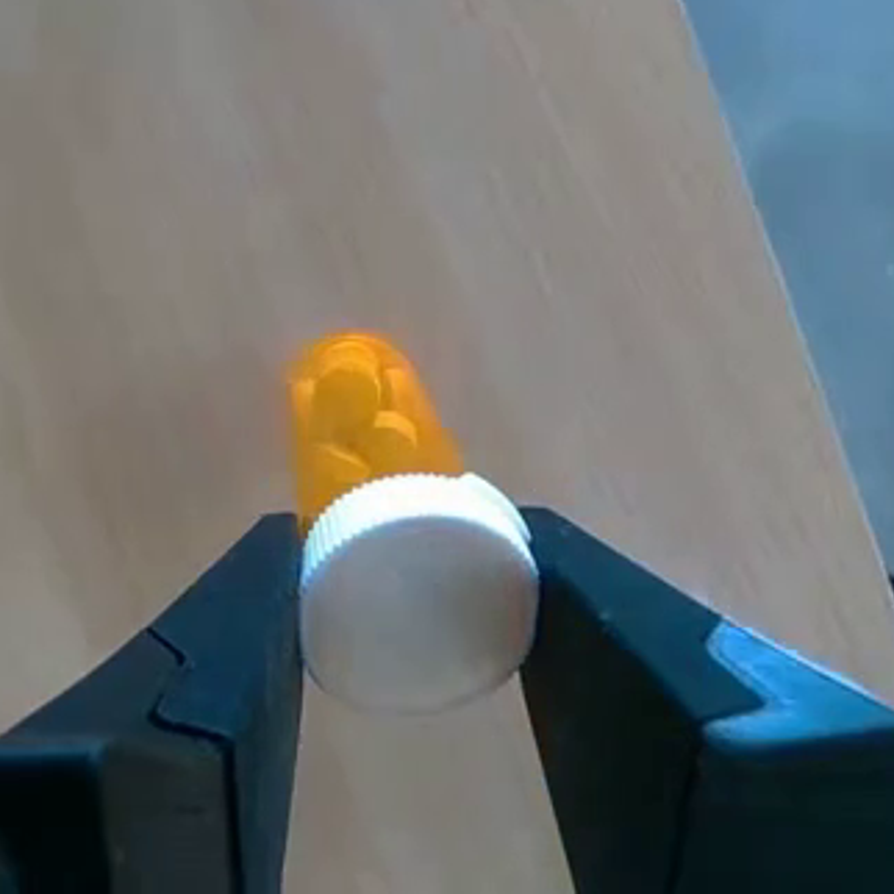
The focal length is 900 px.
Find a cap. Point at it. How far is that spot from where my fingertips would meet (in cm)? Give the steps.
Where the fingertips would meet: pixel (412, 550), depth: about 10.9 cm
Cap: pixel (415, 551), depth: about 8.8 cm
Forward = object depth - fingertip depth = 8.8 - 10.9 = -2.1 cm
Right of the fingertips: about -0.2 cm
Down from the fingertips: about -0.4 cm
Distance = sqrt(forward^2 + right^2 + down^2) = sqrt((-2.1)^2 + (-0.2)^2 + (-0.4)^2) = 2.1 cm
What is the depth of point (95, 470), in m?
0.150
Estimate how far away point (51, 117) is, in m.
0.143
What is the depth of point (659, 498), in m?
0.171
